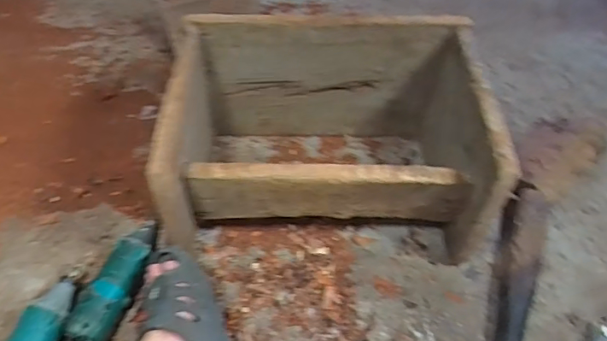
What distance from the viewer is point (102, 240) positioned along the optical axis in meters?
0.753

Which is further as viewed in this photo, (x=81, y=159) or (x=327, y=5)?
(x=327, y=5)

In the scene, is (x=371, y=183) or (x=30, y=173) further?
(x=30, y=173)

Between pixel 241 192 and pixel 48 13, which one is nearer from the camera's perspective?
pixel 241 192

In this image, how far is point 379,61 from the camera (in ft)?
2.598

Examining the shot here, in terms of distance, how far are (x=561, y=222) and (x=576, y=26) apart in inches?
22.48

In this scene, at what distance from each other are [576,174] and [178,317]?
2.291 ft

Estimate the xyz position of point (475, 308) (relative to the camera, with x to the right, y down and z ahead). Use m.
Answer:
(0.245, 0.196, 0.710)

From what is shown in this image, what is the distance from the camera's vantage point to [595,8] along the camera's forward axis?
3.738 ft

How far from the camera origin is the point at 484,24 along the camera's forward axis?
136.8 cm

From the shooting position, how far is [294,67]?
2.627 feet

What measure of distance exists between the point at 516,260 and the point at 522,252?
2.1 centimetres

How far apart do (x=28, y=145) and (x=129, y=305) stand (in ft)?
1.267

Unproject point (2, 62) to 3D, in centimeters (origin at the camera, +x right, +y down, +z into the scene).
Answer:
(-62.3, -22.3, 101.2)

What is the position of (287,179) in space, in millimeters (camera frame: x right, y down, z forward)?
(-21, 12, 643)

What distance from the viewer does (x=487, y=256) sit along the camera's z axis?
770 mm

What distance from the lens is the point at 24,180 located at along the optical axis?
811 mm

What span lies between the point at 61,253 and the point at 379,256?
1.583 feet

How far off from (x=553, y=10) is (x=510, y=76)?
0.927 ft

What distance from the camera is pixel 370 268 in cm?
74.5

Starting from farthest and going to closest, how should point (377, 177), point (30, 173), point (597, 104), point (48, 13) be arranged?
point (48, 13) > point (597, 104) > point (30, 173) > point (377, 177)

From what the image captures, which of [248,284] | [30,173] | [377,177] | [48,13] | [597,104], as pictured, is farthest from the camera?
[48,13]

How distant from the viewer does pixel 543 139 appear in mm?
920
